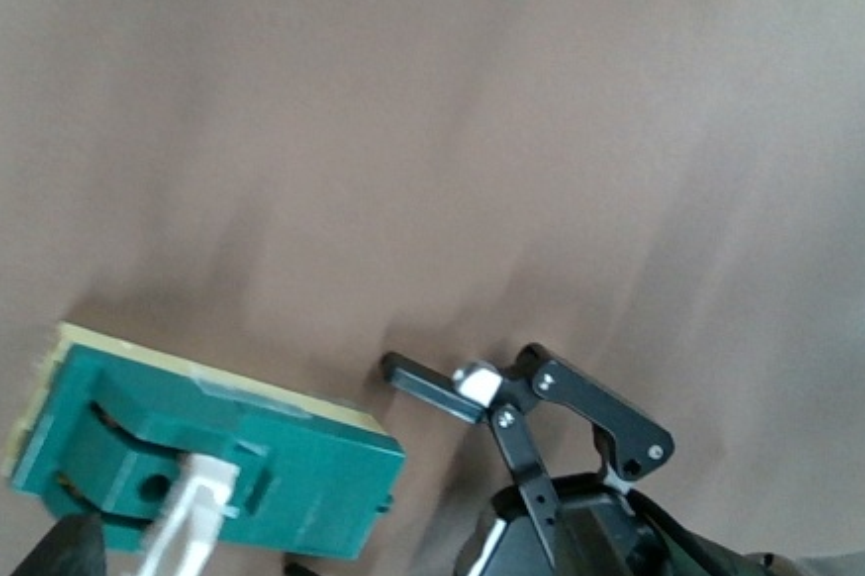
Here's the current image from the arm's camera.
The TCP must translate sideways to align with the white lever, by 43 millimeters left.
